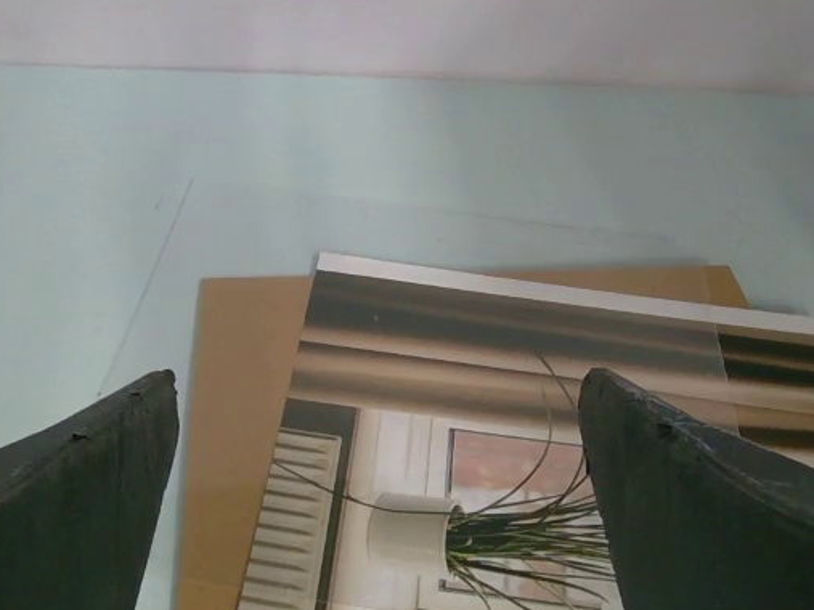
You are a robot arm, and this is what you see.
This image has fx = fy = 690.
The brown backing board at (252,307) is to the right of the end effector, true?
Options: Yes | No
No

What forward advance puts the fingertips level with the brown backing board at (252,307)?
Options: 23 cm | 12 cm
23 cm

